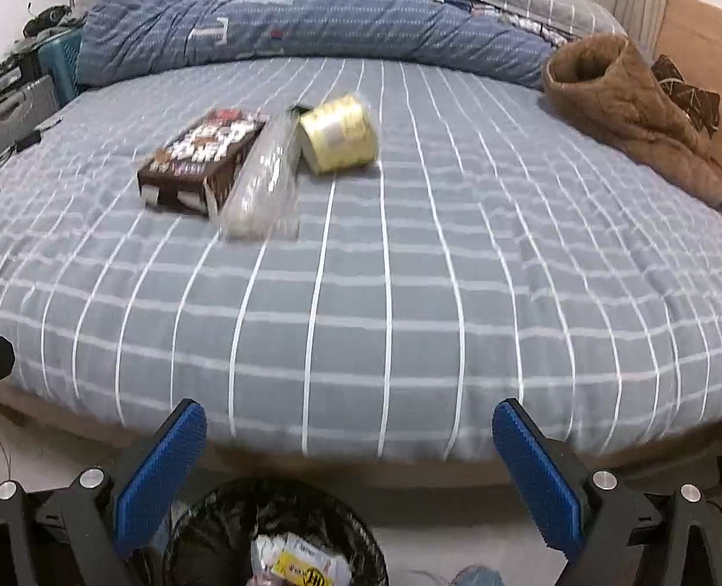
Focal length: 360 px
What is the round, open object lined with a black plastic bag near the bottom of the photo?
A trash bin
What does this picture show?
A two-fingered gripper faces a bed with a checked sheet, on which lie a box, a clear plastic item and a cylindrical object, with a lined trash bin on the floor below.
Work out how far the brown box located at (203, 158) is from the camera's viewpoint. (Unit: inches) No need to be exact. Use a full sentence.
The brown box located at (203, 158) appears at a camera distance of 12 inches.
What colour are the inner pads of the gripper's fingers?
The inner pads of the gripper's fingers are blue.
